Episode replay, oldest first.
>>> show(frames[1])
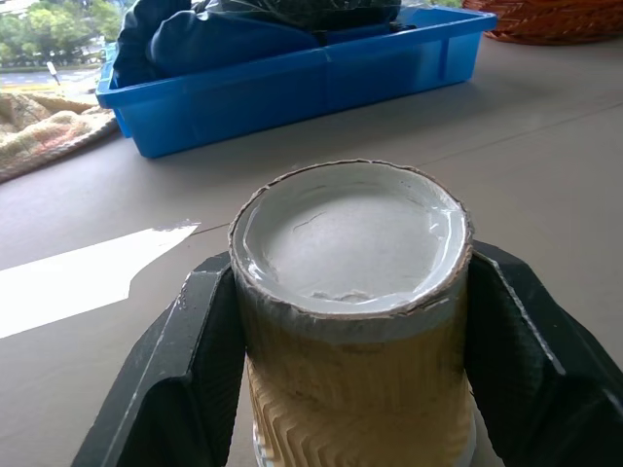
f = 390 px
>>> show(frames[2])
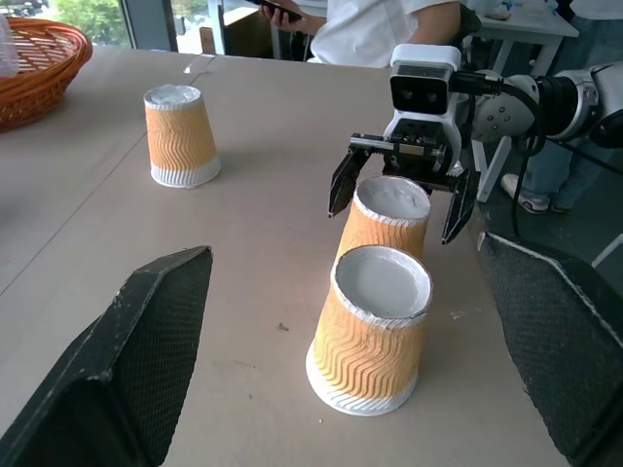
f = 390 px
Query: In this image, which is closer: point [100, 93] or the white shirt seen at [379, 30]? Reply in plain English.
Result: The closer one is point [100, 93].
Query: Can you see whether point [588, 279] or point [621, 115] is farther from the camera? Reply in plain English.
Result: The more distant is point [621, 115].
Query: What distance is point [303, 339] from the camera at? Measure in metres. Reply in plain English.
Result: The camera is 0.266 m from point [303, 339].
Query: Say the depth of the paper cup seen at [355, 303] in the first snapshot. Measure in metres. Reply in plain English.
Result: The paper cup seen at [355, 303] in the first snapshot sits about 0.068 m away.
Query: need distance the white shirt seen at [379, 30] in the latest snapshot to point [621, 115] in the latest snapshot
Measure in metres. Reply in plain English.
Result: Best guess: 0.695 m.
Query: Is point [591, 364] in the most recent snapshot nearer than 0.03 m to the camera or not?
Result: nope
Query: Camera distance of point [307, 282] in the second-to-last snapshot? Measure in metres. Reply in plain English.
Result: Maybe 0.075 m.
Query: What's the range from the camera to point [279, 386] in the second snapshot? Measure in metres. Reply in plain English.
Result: Roughly 0.238 m from the viewpoint.
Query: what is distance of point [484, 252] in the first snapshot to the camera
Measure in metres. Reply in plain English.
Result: That's 0.080 m.
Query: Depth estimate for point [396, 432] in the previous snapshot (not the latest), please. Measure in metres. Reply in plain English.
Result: I'd estimate 0.076 m.
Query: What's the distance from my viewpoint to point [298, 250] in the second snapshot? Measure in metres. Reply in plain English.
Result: 0.329 m or so.
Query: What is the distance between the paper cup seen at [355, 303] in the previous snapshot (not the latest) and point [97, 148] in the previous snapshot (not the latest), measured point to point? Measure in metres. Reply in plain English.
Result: approx 0.352 m
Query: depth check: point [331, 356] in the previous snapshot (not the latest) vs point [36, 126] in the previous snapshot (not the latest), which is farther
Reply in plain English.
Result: Point [36, 126] in the previous snapshot (not the latest), it's more distant.
